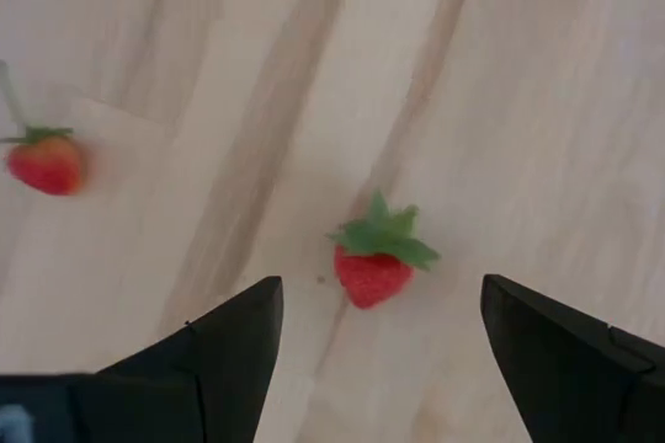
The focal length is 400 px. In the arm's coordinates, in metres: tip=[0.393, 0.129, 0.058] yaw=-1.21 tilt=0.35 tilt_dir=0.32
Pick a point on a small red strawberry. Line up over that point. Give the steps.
Small red strawberry: at (378, 257)
Spot straight below the gripper: (370, 272)
Error right in the image ≈ 0.003 m
Error up in the image ≈ 0.005 m
Image right, in the arm's axes = (cos(yaw), sin(yaw)) = (cos(-1.21), sin(-1.21)) = (0.353, -0.936)
Image up, in the arm's axes = (-sin(yaw), cos(yaw)) = (0.936, 0.353)
Move = error right × image right + error up × image up = 0.003 × (0.353, -0.936) + 0.005 × (0.936, 0.353) = (0.006, -0.001) m
Target = tip + move = (0.393, 0.129) + (0.006, -0.001) = (0.399, 0.128) m
Distance to move = √(0.006² + (-0.001)²) = 0.006 m
Already lined up (within 0.02 m)? 0.006 < 0.02, so yes
